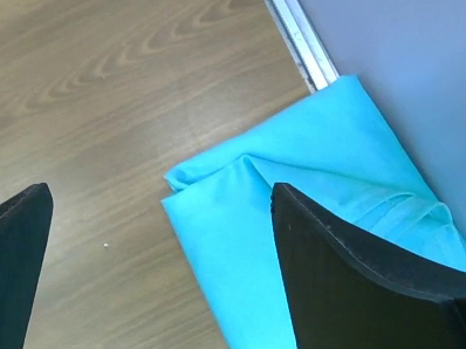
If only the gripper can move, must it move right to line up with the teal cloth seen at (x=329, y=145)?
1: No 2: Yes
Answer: 2: Yes
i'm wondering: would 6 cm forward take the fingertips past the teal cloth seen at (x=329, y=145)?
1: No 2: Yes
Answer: 1: No
